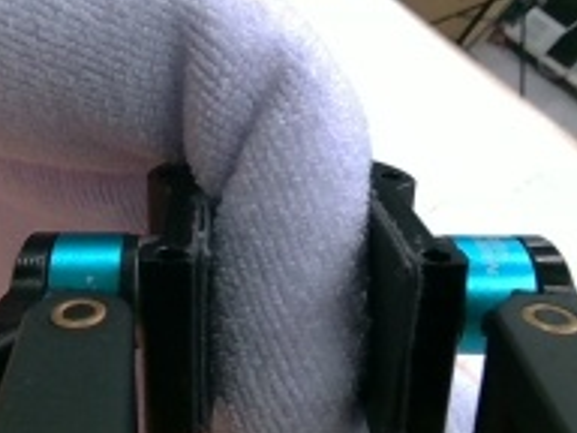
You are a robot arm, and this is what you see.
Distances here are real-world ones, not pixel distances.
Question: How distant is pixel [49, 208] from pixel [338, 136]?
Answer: roughly 2.3 inches

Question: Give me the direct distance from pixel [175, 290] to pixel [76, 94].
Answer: roughly 1.3 inches

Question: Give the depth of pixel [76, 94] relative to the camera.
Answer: roughly 3.5 inches

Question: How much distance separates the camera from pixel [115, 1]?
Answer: roughly 3.4 inches

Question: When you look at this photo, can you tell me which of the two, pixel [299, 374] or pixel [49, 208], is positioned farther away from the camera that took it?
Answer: pixel [49, 208]

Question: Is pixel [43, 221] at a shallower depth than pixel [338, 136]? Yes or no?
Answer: no

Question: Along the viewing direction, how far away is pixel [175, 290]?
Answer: roughly 2.9 inches

